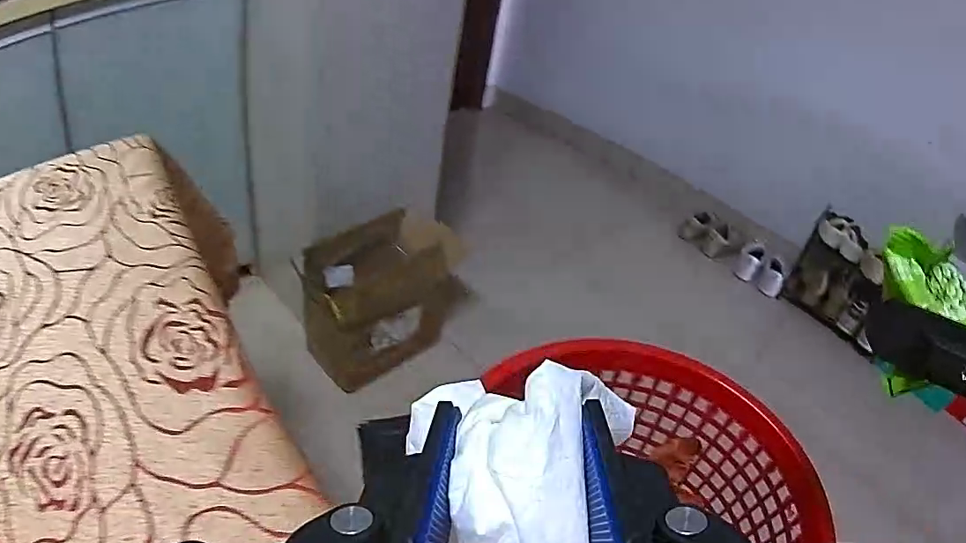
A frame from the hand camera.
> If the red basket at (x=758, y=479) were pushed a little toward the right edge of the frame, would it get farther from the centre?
yes
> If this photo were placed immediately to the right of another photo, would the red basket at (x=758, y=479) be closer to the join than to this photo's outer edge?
no
